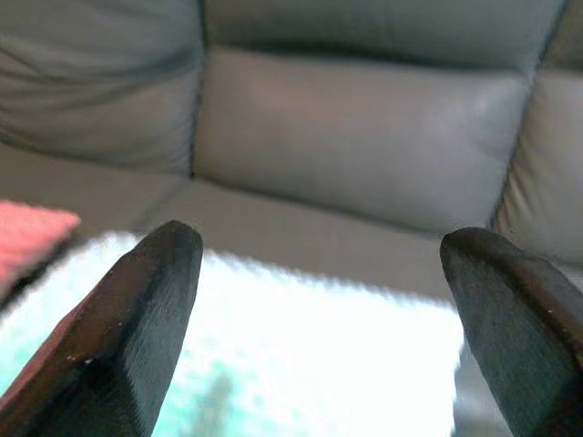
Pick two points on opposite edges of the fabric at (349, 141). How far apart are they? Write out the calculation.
Real span ≈ 59.7 cm
Endpoints: (197, 128), (509, 155)
Apparent span = √((509 − 197)² + (155 − 128)²) = 313 px
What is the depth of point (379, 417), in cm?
27.0
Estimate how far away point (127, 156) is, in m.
0.820
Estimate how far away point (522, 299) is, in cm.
6.8
